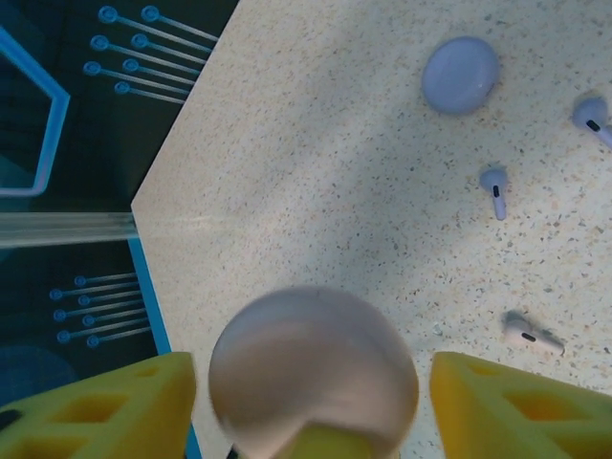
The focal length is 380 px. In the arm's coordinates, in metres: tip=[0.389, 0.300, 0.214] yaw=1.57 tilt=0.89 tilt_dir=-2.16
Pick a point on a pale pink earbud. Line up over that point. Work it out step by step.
Pale pink earbud: pixel (531, 333)
Where the gripper would land: (312, 372)
Offset right in the image ≈ -0.003 m
Offset up in the image ≈ -0.029 m (as if seen from straight overhead; perspective puts the point's pixel above the landing spot)
Image right, in the arm's axes = (cos(yaw), sin(yaw)) = (cos(1.57), sin(1.57)) = (0.001, 1.000)
Image up, in the arm's axes = (-sin(yaw), cos(yaw)) = (-1.000, 0.001)
Move = offset right · image right + offset up · image up = -0.003 · (0.001, 1.000) + (-0.029) · (-1.000, 0.001) = (0.029, -0.003) m
Goal = tip + move = (0.389, 0.300) + (0.029, -0.003) = (0.418, 0.297) m
Distance to move = √(0.029² + (-0.003)²) = 0.029 m
Lined up before moving (within 0.02 m)? 0.029 ≥ 0.02, so no
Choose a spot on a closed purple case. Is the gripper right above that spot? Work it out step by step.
Closed purple case: pixel (459, 73)
Where the gripper would land: (312, 372)
Offset right in the image ≈ -0.040 m (as if seen from straight overhead; perspective puts the point's pixel right of the landing spot)
Offset up in the image ≈ 0.136 m
Image right, in the arm's axes = (cos(yaw), sin(yaw)) = (cos(1.57), sin(1.57)) = (0.001, 1.000)
Image up, in the arm's axes = (-sin(yaw), cos(yaw)) = (-1.000, 0.001)
Move = offset right · image right + offset up · image up = -0.040 · (0.001, 1.000) + 0.136 · (-1.000, 0.001) = (-0.136, -0.040) m
Goal = tip + move = (0.389, 0.300) + (-0.136, -0.040) = (0.253, 0.260) m
Distance to move = √((-0.136)² + (-0.040)²) = 0.142 m
Lined up (within 0.02 m)? 0.142 ≥ 0.02, so no
